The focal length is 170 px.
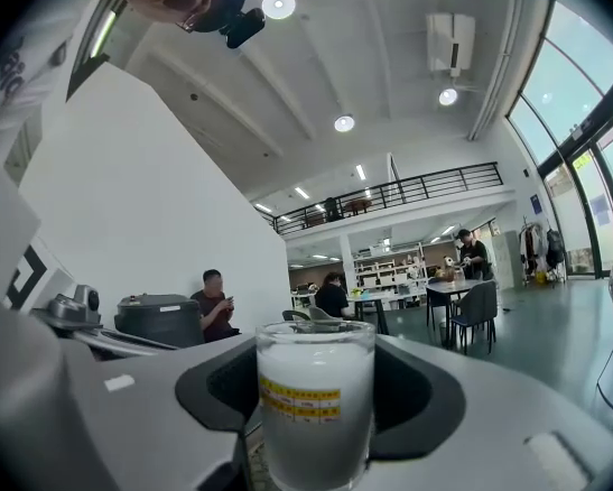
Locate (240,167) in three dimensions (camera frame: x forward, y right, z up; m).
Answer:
(6.004, -2.555, 2.987)

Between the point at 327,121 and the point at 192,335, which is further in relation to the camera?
the point at 327,121

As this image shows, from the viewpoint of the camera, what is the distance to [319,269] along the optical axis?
27.918 feet

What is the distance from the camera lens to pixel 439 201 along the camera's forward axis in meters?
3.445

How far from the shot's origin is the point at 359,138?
4725 mm

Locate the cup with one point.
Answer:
(314, 410)

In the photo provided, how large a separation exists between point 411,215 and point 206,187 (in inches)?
170.58

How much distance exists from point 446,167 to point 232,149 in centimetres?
685.9

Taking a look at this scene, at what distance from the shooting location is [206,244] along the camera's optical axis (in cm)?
187.2

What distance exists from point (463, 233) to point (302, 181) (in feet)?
16.083

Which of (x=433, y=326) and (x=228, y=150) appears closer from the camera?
(x=433, y=326)

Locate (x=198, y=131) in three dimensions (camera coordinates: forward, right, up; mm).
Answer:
(4240, -3369, 3523)

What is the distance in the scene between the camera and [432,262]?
643.9 cm

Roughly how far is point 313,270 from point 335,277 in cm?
664.6

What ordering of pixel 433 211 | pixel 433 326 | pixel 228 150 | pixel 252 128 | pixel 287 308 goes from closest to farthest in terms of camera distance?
pixel 433 326
pixel 287 308
pixel 433 211
pixel 252 128
pixel 228 150

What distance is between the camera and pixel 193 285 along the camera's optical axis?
1594mm

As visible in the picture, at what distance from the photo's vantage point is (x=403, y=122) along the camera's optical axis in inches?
160.65

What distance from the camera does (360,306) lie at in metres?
2.333
